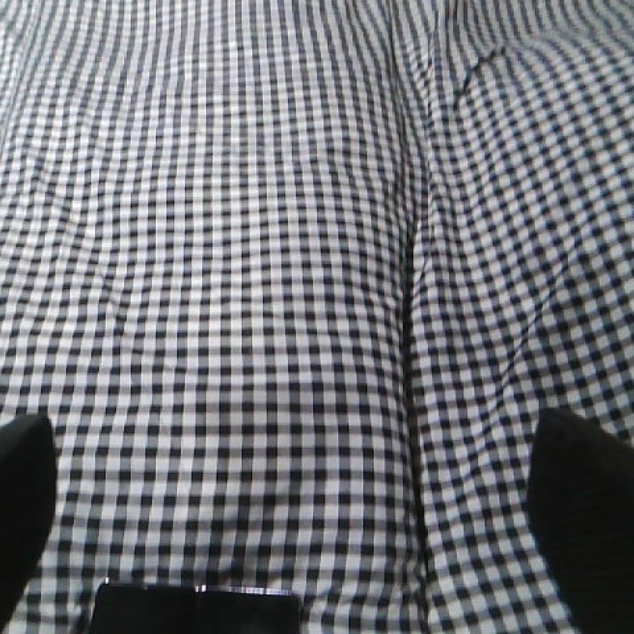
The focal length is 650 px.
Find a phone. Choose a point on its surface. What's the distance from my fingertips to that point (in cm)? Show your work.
Where the fingertips would meet: pixel (297, 457), depth ≈ 12.0 cm
Phone: pixel (130, 608), depth ≈ 53.6 cm
Ahead = object depth - fingertip depth = 53.6 - 12.0 = 41.6 cm
Right of the fingertips ≈ -13.6 cm
Down from the fingertips ≈ 22.6 cm
Total distance = √(ahead² + right² + down²) = √(41.6² + (-13.6)² + 22.6²) = 49.3 cm
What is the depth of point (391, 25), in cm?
103.3
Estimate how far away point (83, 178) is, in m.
0.79
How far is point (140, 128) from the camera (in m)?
0.84
